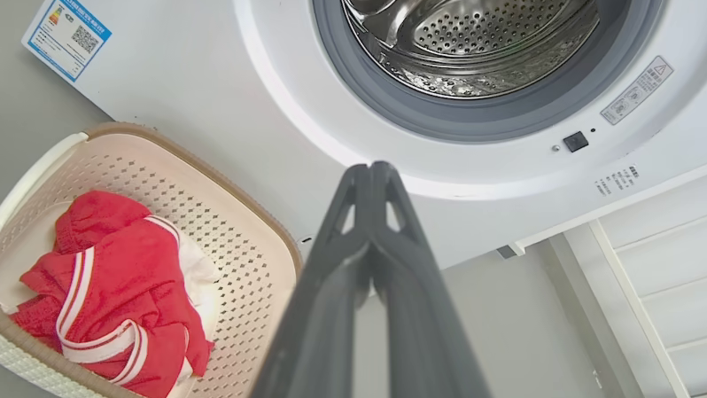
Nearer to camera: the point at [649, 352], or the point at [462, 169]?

The point at [462, 169]

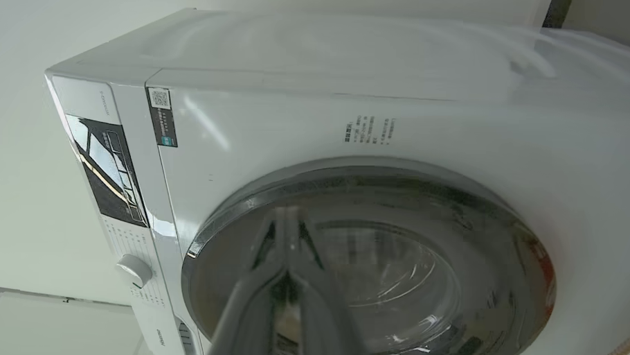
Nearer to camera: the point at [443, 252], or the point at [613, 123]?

The point at [613, 123]

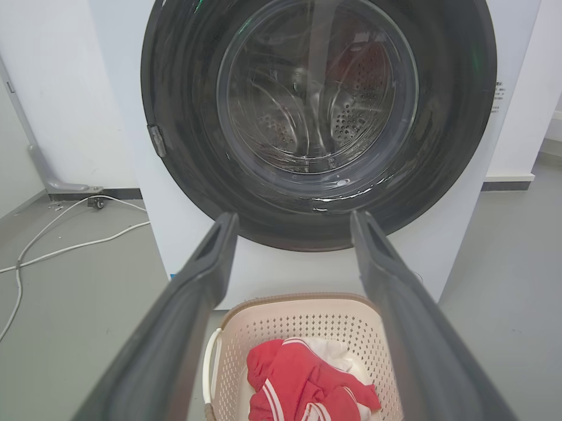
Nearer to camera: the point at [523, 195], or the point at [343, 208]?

The point at [343, 208]

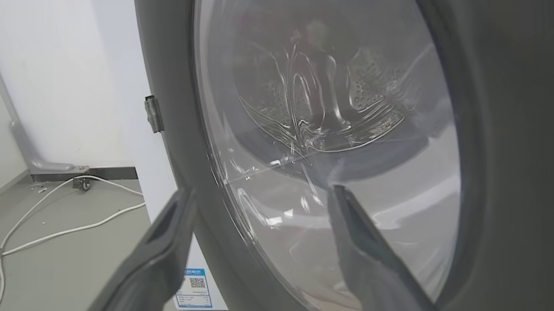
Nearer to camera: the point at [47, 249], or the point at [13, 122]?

The point at [47, 249]

